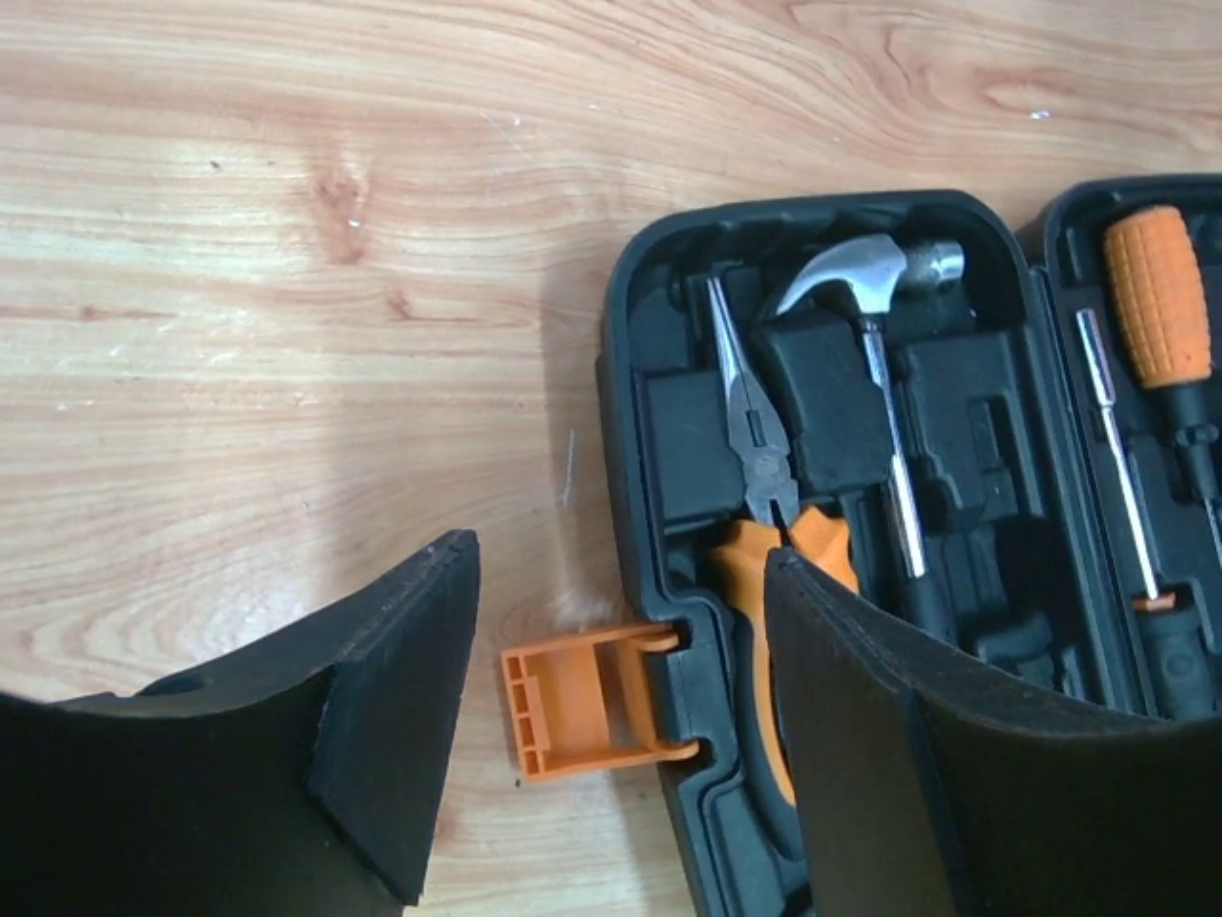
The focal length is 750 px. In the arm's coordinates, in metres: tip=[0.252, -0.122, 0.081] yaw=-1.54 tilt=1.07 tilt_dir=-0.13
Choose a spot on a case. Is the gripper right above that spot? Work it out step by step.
Case: at (1028, 545)
Spot straight below the gripper: (551, 569)
Gap right in the picture ≈ 0.152 m
Gap up in the picture ≈ 0.011 m
Picture right, in the arm's axes = (cos(yaw), sin(yaw)) = (cos(-1.54), sin(-1.54)) = (0.031, -1.000)
Picture up, in the arm's axes = (-sin(yaw), cos(yaw)) = (1.000, 0.031)
Move = gap right × picture right + gap up × picture up = 0.152 × (0.031, -1.000) + 0.011 × (1.000, 0.031) = (0.016, -0.152) m
Target = tip + move = (0.252, -0.122) + (0.016, -0.152) = (0.268, -0.274) m
Length of the move = √(0.016² + (-0.152)²) = 0.153 m
Lined up (within 0.02 m)? 0.153 ≥ 0.02, so no
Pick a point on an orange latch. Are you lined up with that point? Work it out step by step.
Orange latch: at (562, 679)
Spot straight below the gripper: (551, 569)
Gap right in the picture ≈ 0.003 m
Gap up in the picture ≈ -0.030 m
Picture right, in the arm's axes = (cos(yaw), sin(yaw)) = (cos(-1.54), sin(-1.54)) = (0.031, -1.000)
Picture up, in the arm's axes = (-sin(yaw), cos(yaw)) = (1.000, 0.031)
Move = gap right × picture right + gap up × picture up = 0.003 × (0.031, -1.000) + (-0.030) × (1.000, 0.031) = (-0.030, -0.004) m
Target = tip + move = (0.252, -0.122) + (-0.030, -0.004) = (0.222, -0.126) m
Length of the move = √((-0.030)² + (-0.004)²) = 0.030 m
Lined up (within 0.02 m)? 0.030 ≥ 0.02, so no
